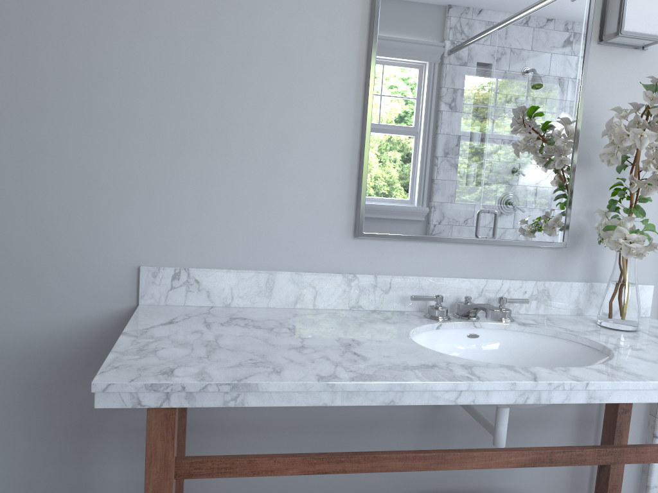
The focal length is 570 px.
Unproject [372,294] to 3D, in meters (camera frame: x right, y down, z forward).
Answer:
(0.13, 0.15, 1.73)

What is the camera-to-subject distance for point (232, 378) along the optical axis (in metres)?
1.07

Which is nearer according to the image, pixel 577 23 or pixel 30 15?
pixel 30 15

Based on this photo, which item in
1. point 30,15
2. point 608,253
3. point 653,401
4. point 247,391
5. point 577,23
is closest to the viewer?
point 247,391

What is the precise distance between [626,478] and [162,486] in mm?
1696

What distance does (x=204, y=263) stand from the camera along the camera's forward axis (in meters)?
1.64

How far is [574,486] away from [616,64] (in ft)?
4.67

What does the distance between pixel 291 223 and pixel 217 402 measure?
0.73m

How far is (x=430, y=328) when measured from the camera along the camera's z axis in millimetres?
1614

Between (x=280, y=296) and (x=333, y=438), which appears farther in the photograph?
(x=333, y=438)

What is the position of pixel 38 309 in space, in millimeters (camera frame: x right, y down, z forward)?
(-801, 175, 1572)

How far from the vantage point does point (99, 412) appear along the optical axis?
5.37 ft

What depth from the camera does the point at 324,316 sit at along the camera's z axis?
162 cm

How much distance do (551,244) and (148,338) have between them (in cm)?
125

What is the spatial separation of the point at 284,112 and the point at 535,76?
78 cm

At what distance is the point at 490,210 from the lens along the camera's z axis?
5.79ft

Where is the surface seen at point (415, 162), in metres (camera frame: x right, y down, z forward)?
(0.26, -0.25, 1.70)

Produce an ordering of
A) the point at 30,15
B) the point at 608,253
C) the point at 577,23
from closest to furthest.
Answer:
the point at 30,15
the point at 577,23
the point at 608,253

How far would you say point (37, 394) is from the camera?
160 cm

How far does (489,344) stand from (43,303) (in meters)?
1.28

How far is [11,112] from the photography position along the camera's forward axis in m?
1.50

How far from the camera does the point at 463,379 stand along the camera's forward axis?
1156mm

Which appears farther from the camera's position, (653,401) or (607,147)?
(607,147)
